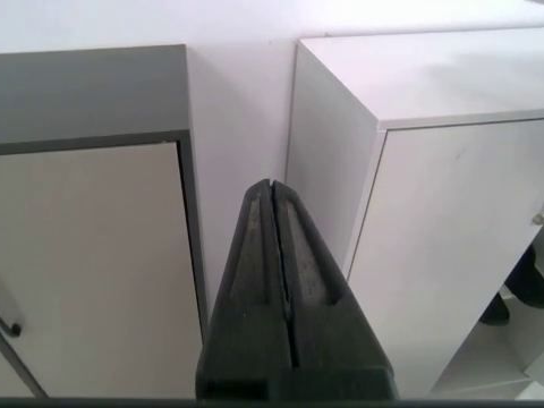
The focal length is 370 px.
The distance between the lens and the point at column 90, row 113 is 31.6 centimetres.
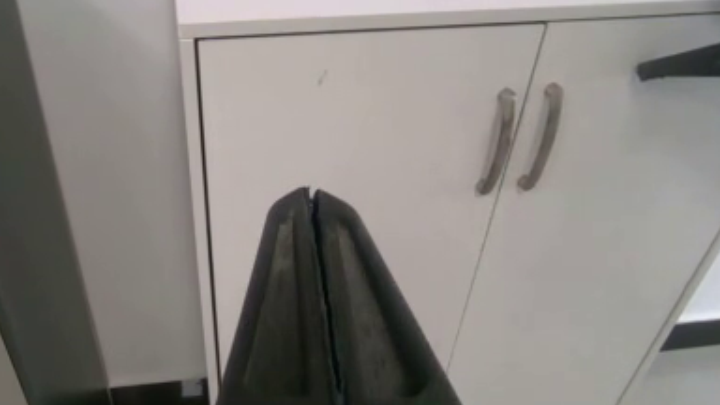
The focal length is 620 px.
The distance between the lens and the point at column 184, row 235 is 80.7 centimetres.
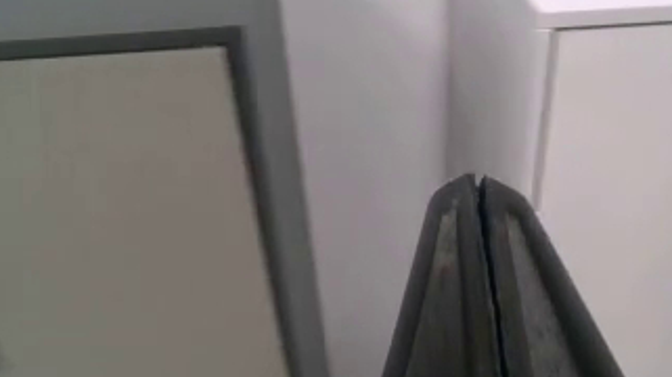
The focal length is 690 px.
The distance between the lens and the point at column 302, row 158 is 75.1 centimetres.
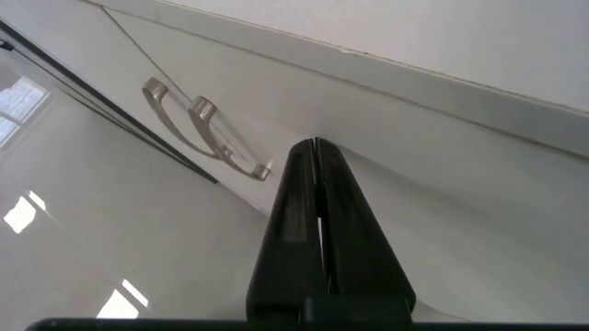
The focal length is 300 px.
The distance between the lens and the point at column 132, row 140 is 118.5 centimetres.
